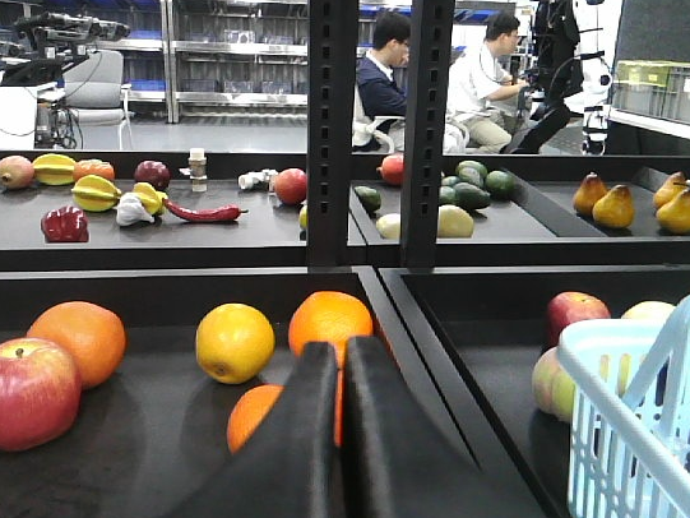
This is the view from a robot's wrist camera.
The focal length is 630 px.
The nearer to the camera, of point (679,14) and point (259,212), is point (259,212).
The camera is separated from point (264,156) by 154 cm.
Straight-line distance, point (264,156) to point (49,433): 106 cm.
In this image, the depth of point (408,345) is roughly 64 cm.
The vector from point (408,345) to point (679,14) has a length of 337 cm.
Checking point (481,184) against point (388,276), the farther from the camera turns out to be point (481,184).
